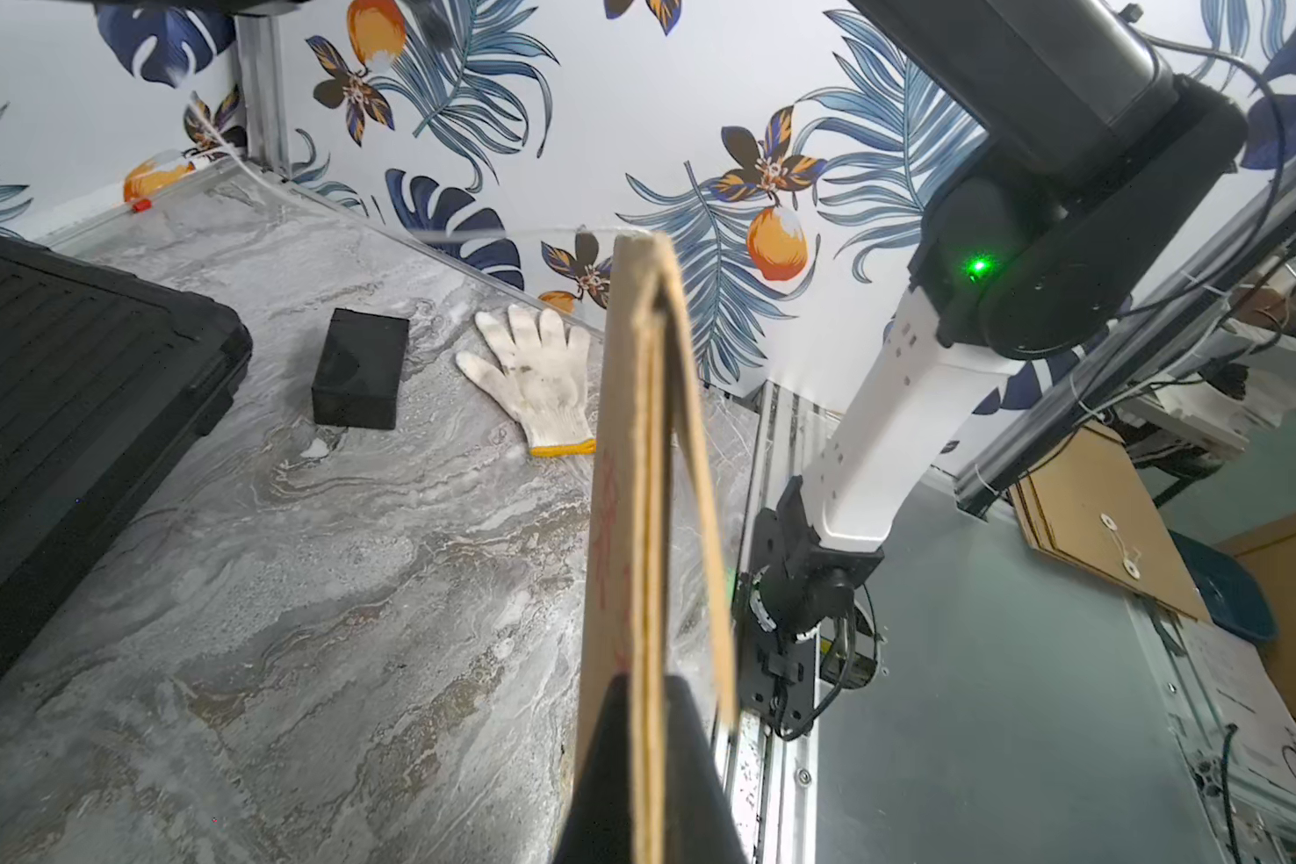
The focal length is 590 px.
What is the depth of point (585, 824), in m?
0.066
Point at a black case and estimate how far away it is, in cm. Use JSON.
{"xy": [96, 363], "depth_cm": 41.8}
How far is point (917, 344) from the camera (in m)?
0.356
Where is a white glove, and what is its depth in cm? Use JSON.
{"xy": [540, 352], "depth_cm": 68.3}
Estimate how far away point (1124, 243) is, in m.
0.280
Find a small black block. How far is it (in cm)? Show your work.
Pixel: (353, 392)
Endpoints: (350, 426), (367, 314)
Apparent size = √((367 - 350)² + (426 - 314)²) = 113 px
Actual size ≈ 11.0 cm
Depth = focal length × actual size / apparent size = 590 × 11.0 / 113 = 57.4 cm
